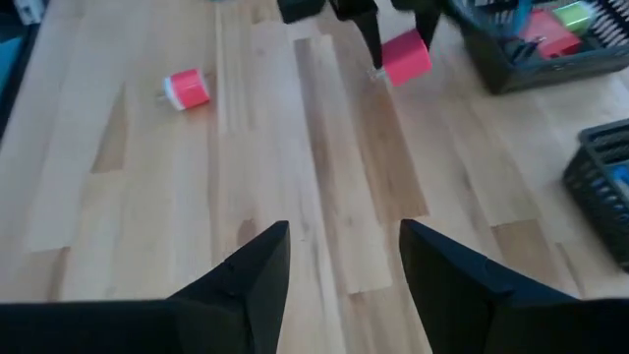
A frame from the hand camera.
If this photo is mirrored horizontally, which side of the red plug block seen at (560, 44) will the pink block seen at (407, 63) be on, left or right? right
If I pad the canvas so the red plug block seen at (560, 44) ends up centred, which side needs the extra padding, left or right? right
